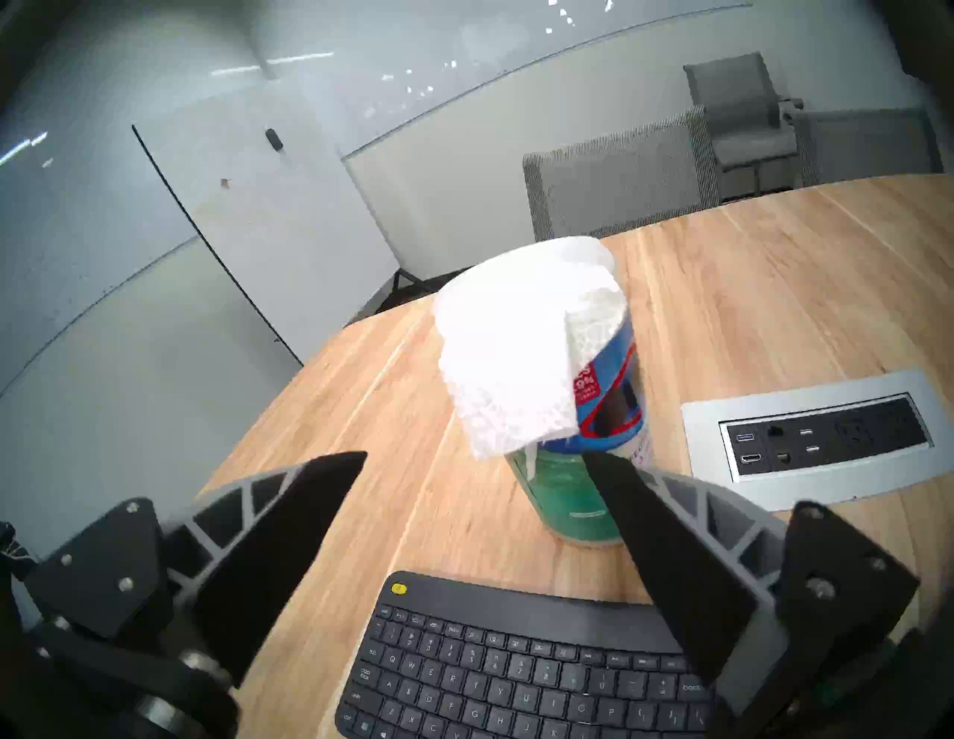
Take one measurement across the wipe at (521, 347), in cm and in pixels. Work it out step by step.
Actual size ≈ 8.5 cm
Endpoints: (440, 370), (622, 320)
Size in pixels = sqrt((622 - 440)^2 + (370 - 320)^2) = 189 px
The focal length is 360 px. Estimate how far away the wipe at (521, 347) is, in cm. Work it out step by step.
Depth = focal length * actual size / size in pixels = 360 * 8.5 / 189 = 16.2 cm
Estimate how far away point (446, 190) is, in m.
2.44
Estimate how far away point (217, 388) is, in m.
1.71
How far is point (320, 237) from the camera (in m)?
2.14
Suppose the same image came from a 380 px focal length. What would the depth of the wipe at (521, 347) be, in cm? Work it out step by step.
Depth = focal length * actual size / size in pixels = 380 * 8.5 / 189 = 17.1 cm
